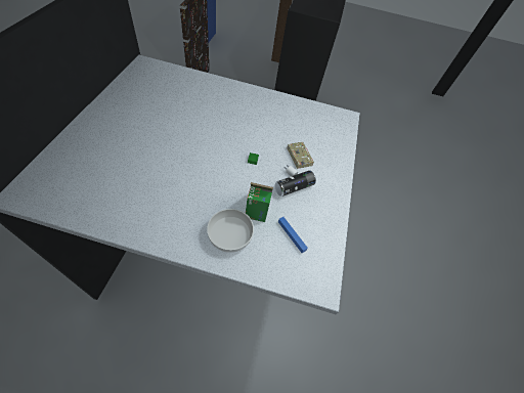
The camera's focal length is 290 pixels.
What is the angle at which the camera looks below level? approximately 55°
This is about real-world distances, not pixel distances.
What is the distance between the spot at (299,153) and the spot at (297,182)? approximately 16.2 cm
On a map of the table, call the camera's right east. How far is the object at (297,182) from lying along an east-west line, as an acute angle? approximately 27°
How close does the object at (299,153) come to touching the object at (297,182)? approximately 4.1 cm
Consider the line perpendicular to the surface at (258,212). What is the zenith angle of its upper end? approximately 90°
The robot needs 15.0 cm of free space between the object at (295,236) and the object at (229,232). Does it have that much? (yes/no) no
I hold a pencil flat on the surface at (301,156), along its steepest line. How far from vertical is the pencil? approximately 89°
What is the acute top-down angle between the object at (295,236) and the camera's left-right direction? approximately 56°
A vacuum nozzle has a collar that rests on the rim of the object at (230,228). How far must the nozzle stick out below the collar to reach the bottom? approximately 3.1 cm
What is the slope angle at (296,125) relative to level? approximately 0°
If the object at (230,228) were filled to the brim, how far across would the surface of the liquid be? approximately 12.8 cm
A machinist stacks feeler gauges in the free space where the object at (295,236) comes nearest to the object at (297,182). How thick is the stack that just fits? approximately 7.6 cm
